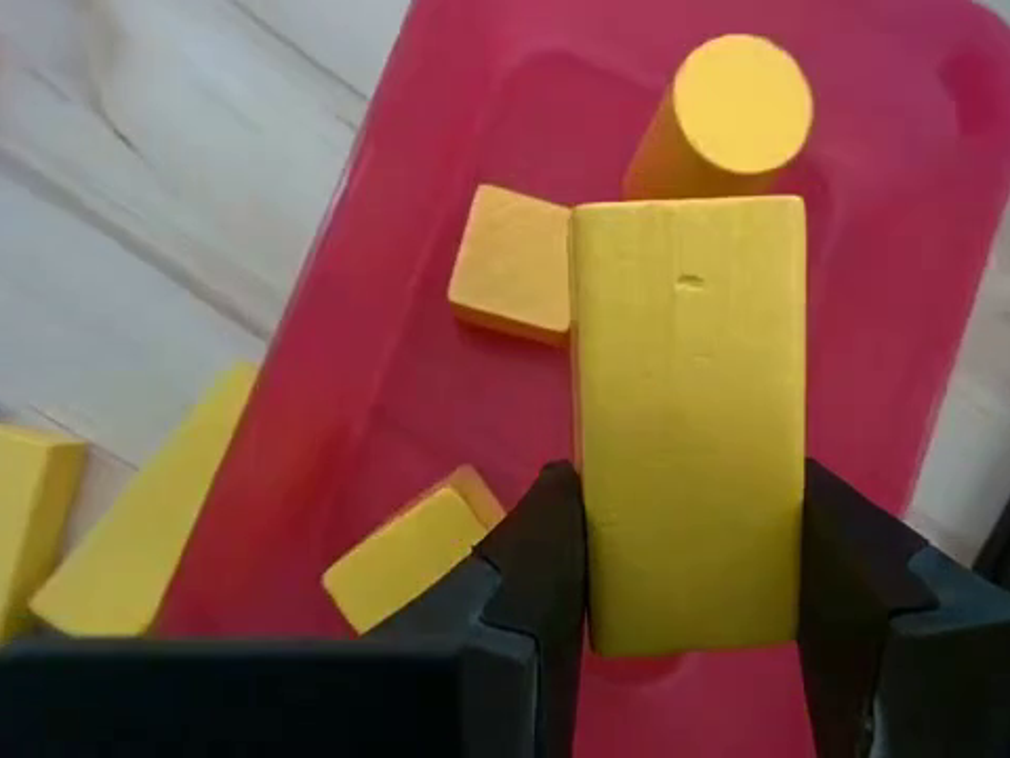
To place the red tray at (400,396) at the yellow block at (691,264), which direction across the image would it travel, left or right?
Right.
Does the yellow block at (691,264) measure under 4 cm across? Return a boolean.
True
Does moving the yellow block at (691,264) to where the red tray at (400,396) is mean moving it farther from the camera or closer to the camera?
Farther.
